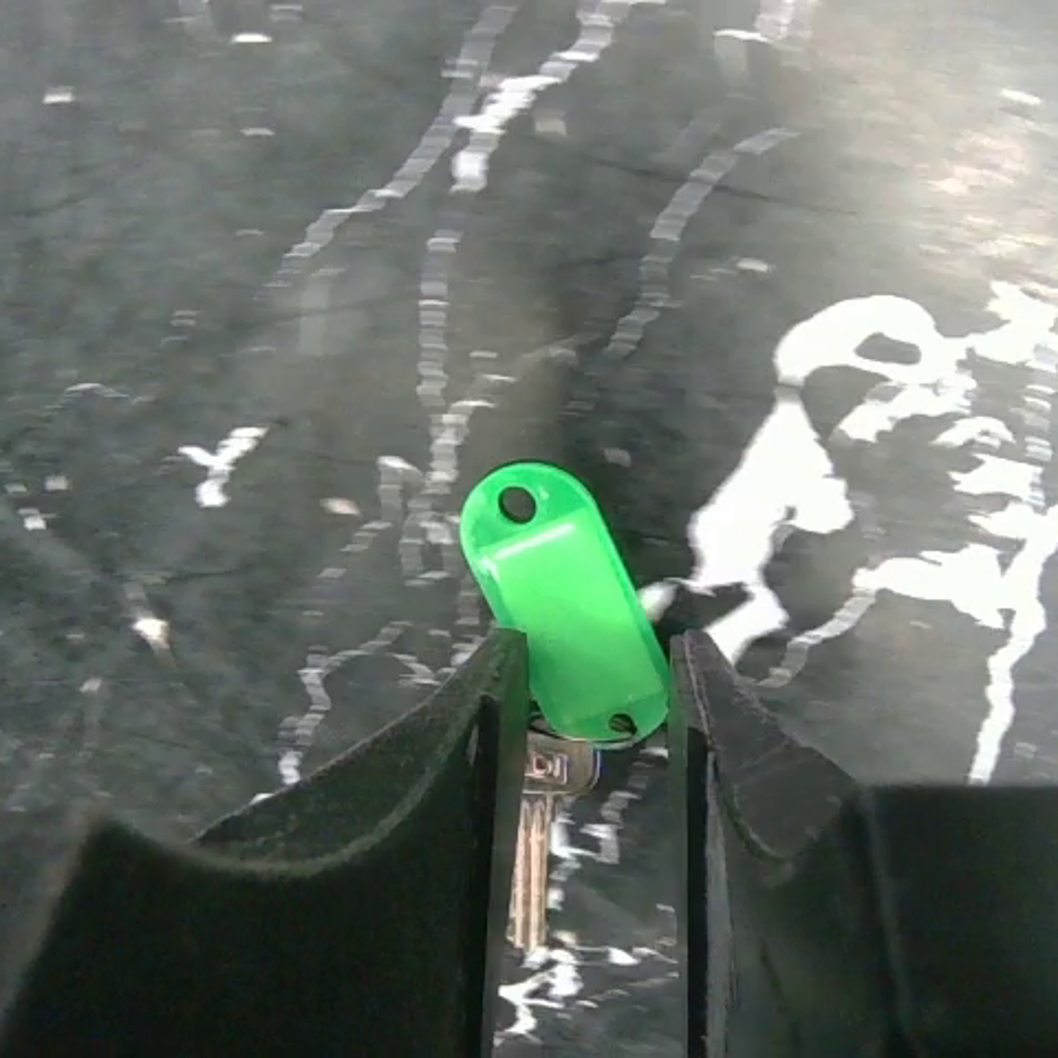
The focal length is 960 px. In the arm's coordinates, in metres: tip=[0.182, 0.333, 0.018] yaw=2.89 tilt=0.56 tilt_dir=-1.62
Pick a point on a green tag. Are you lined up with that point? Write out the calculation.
Green tag: pixel (532, 530)
Spot straight below the gripper: (597, 651)
Offset right in the picture ~ -0.009 m
Offset up in the picture ~ 0.022 m
Picture right, in the arm's axes = (cos(yaw), sin(yaw)) = (cos(2.89), sin(2.89)) = (-0.969, 0.249)
Picture up, in the arm's axes = (-sin(yaw), cos(yaw)) = (-0.249, -0.969)
Move = offset right * picture right + offset up * picture up = -0.009 * (-0.969, 0.249) + 0.022 * (-0.249, -0.969) = (0.003, -0.024) m
Goal = tip + move = (0.182, 0.333) + (0.003, -0.024) = (0.185, 0.309) m
Length of the move = sqrt(0.003**2 + (-0.024)**2) = 0.024 m
Lined up (within 0.02 m)? 0.024 >= 0.02, so no
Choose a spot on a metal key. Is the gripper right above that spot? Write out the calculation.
Metal key: pixel (565, 761)
Spot straight below the gripper: (597, 651)
Offset right in the picture ~ -0.006 m
Offset up in the picture ~ -0.021 m
Picture right, in the arm's axes = (cos(yaw), sin(yaw)) = (cos(2.89), sin(2.89)) = (-0.969, 0.249)
Picture up, in the arm's axes = (-sin(yaw), cos(yaw)) = (-0.249, -0.969)
Move = offset right * picture right + offset up * picture up = -0.006 * (-0.969, 0.249) + (-0.021) * (-0.249, -0.969) = (0.011, 0.019) m
Goal = tip + move = (0.182, 0.333) + (0.011, 0.019) = (0.193, 0.352) m
Length of the move = sqrt(0.011**2 + 0.019**2) = 0.022 m
Lined up (within 0.02 m)? 0.022 >= 0.02, so no
